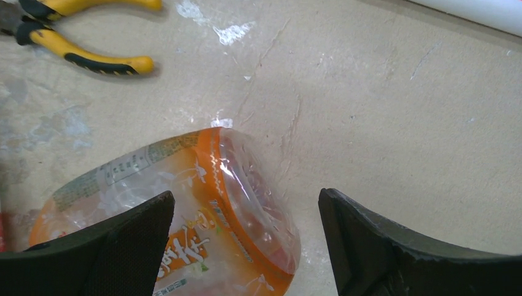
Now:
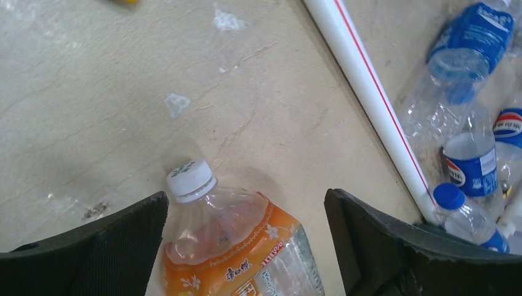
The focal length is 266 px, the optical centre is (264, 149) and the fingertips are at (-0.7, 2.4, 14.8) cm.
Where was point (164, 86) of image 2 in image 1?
[205, 118]
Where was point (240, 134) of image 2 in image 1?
[297, 126]
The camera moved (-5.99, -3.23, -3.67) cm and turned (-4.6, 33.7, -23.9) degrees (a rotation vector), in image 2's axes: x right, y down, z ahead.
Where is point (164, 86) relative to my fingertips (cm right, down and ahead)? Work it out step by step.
Same point in image 1: (205, 118)
Lens distortion: small
Corrected for the turn = (205, 118) rotated by (4.6, -33.7, 23.9) degrees = (25, 9)
Disparity in x = 25 − 164 = -139 px
Pixels from centre = 25 − 264 = -239 px
Depth = (focal length × move right − pixels from centre × move ahead) ÷ disparity = (266 × (-5.99) − (-239) × (-3.67)) ÷ (-139) = (-1593.34 − 877.13) ÷ (-139) = -2470.47 ÷ (-139) = 17.8 cm
Right of the camera = (x − centre x) × depth ÷ focal length = (164 − 264) × 17.8 ÷ 266 = -6.7 cm
Down from the camera = (y − centre y) × depth ÷ focal length = (86 − 149) × 17.8 ÷ 266 = -4.2 cm
From the fingertips = (right, down, depth) − fingertips = (-6.7, -4.2, 17.8) − (-0.7, 2.4, 14.8) = (-6.0, -6.6, 3.0) cm
Would the fingertips close on that exact spot? no
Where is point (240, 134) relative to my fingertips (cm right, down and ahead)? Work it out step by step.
Same point in image 1: (297, 126)
Lens distortion: small
Corrected for the turn = (297, 126) rotated by (4.6, -33.7, 23.9) degrees = (148, 83)
Disparity in x = 148 − 240 = -92 px
Pixels from centre = 148 − 264 = -116 px
Depth = (focal length × move right − pixels from centre × move ahead) ÷ disparity = (266 × (-5.99) − (-116) × (-3.67)) ÷ (-92) = (-1593.34 − 425.72) ÷ (-92) = -2019.06 ÷ (-92) = 21.9 cm
Right of the camera = (x − centre x) × depth ÷ focal length = (240 − 264) × 21.9 ÷ 266 = -2.0 cm
Down from the camera = (y − centre y) × depth ÷ focal length = (134 − 149) × 21.9 ÷ 266 = -1.2 cm
From the fingertips = (right, down, depth) − fingertips = (-2.0, -1.2, 21.9) − (-0.7, 2.4, 14.8) = (-1.3, -3.6, 7.1) cm
Would the fingertips close on that exact spot? no
